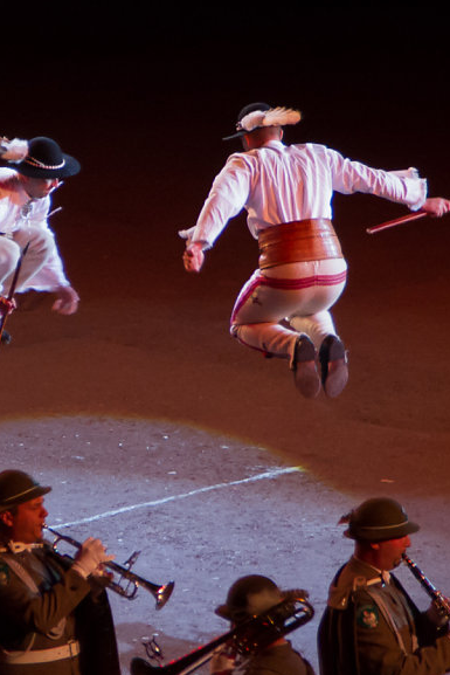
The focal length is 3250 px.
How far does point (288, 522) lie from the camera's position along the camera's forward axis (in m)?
20.8

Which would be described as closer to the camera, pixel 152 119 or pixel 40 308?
pixel 40 308

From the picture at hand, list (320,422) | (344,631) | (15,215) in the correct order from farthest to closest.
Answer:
1. (320,422)
2. (15,215)
3. (344,631)

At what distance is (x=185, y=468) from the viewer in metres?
22.6

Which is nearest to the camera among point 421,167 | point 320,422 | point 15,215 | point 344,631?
point 344,631

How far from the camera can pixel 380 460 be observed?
23069 millimetres

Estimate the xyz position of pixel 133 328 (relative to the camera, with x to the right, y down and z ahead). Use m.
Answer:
(-0.80, -0.08, 28.60)

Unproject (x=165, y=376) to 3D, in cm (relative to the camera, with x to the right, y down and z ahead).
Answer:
(-48, 31, 2640)

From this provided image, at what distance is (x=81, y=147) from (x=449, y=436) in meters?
15.3

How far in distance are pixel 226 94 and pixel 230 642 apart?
3085cm

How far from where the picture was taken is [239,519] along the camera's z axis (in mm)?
20857

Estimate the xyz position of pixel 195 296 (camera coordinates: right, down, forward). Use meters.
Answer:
(-0.27, -0.38, 30.55)

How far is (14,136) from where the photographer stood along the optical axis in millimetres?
38754

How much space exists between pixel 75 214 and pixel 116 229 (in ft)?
3.49

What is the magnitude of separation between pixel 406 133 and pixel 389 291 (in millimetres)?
8405

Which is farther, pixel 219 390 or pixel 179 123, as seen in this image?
pixel 179 123

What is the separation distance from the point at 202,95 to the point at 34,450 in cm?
1895

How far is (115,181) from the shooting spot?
36696mm

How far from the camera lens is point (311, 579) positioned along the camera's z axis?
62.2 feet

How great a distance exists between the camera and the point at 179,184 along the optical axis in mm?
36207

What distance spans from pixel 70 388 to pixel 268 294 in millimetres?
6062

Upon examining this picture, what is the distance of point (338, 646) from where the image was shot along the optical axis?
481 inches

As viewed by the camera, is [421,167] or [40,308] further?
[421,167]
